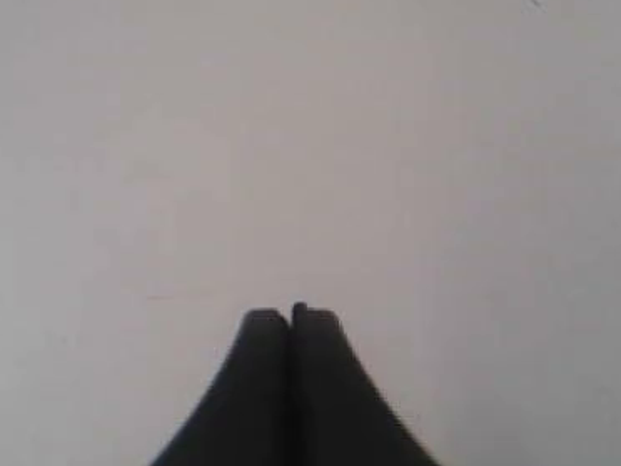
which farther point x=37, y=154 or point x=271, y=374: point x=37, y=154
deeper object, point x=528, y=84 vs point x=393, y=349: point x=528, y=84
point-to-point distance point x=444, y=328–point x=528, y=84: 139 millimeters
